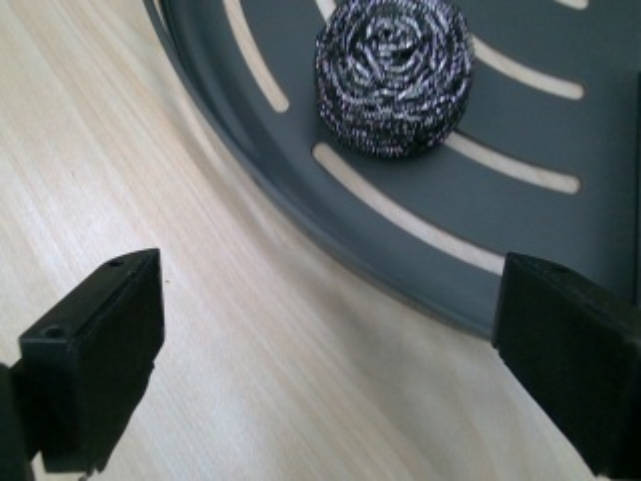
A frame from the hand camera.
Q: For the log: distance between the steel wool scrubber seen at (393,77) and the dark grey quarter-round slotted tray seen at (523,219)? Answer in a sentence.
A: It comes to 8.1 centimetres.
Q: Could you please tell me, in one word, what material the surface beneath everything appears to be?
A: Wood
Q: quick q: the dark grey quarter-round slotted tray seen at (523,219) under 8.5 centimetres from the cam?
A: No
Q: What's the depth of the steel wool scrubber seen at (393,77) in this frame? Tell me briefly.
A: Maybe 15.0 centimetres.
Q: Compute the depth of the spot at (213,337) in camera coordinates. Tell me briefly.
A: About 17.8 centimetres from the camera.
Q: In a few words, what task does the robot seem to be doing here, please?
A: Picking up or placing a scourer
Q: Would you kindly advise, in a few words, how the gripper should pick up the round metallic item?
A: Grip its sides gently, avoiding crushing
